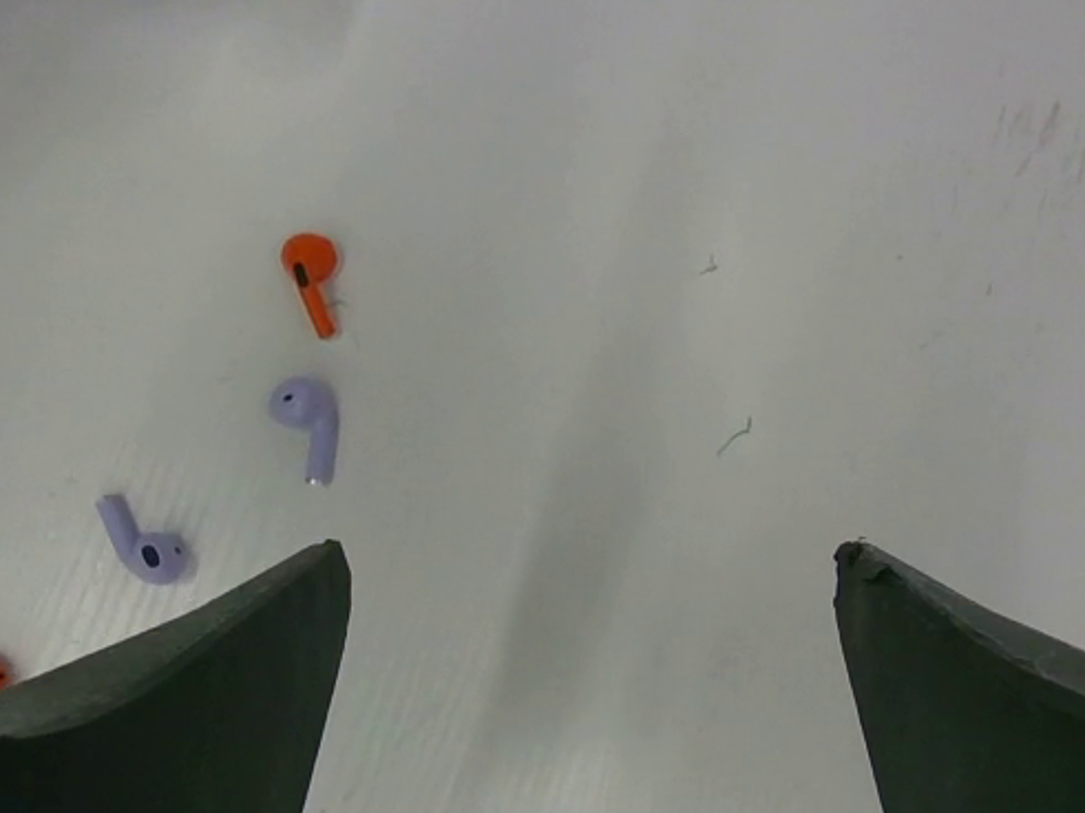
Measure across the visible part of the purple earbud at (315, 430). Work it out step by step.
True size ≈ 2.8 cm
Edges: (288, 381), (335, 464)
Apparent size = √((335 - 288)² + (464 - 381)²) = 95 px
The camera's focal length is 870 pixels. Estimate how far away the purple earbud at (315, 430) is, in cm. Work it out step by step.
Depth = focal length · true size / apparent size = 870 · 2.8 / 95 = 25.6 cm
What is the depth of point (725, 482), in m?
0.282
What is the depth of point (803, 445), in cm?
28.8
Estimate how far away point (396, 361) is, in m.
0.270
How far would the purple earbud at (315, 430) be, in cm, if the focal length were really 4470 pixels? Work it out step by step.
Depth = focal length · true size / apparent size = 4470 · 2.8 / 95 = 131.7 cm
